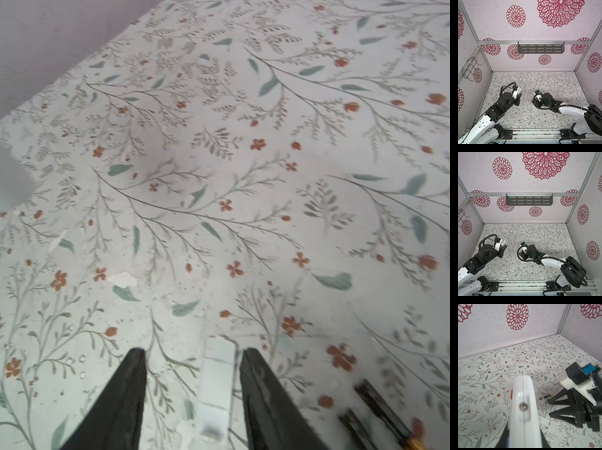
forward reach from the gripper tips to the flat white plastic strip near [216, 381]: 5.1 cm
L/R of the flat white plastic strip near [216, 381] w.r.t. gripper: Right
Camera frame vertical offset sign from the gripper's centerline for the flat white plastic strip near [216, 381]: Down
